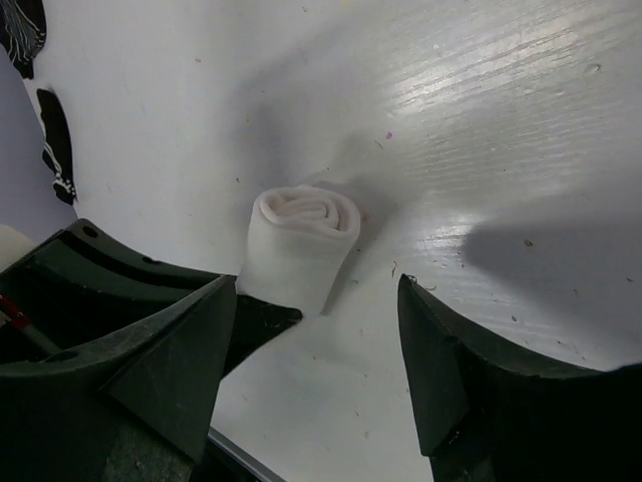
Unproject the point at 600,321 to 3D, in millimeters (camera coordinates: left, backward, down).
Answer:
(-88, -127, 27)

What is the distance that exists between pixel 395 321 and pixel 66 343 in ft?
0.48

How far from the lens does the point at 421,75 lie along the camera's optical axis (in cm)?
14.3

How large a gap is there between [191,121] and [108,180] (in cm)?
23.8

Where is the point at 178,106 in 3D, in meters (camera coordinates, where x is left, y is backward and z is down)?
(0.107, -0.277, -0.093)

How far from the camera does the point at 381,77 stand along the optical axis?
15.5 centimetres

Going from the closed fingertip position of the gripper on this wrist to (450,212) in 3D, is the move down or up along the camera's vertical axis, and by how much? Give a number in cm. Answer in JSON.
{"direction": "up", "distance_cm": 2.9}

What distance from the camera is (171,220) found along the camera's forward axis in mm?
356

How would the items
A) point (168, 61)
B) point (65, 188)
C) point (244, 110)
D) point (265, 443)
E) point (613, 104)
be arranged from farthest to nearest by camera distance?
point (65, 188)
point (265, 443)
point (168, 61)
point (244, 110)
point (613, 104)

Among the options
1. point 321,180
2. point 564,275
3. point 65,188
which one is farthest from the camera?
point 65,188

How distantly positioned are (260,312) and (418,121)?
0.393ft

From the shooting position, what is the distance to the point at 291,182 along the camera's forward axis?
21.6 centimetres

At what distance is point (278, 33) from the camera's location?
18.6 cm

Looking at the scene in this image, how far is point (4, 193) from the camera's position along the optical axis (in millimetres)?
592

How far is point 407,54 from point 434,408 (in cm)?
11.9

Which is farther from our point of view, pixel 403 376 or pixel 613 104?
pixel 403 376

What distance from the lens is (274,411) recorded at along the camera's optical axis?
0.34 meters

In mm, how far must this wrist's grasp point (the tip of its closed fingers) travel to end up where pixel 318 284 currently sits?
46

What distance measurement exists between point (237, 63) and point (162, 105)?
0.11m

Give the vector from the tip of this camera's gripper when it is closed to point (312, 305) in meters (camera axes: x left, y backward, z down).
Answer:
(0.003, -0.058, 0.016)

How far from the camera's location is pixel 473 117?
134 millimetres

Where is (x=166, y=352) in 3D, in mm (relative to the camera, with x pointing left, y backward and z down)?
(37, -89, 26)

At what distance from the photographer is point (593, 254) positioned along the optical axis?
0.12 meters

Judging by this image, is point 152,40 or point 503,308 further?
point 152,40

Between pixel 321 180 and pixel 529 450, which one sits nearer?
pixel 529 450

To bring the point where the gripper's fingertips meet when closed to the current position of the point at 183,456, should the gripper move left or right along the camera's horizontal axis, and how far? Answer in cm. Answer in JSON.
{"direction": "left", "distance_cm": 3.2}
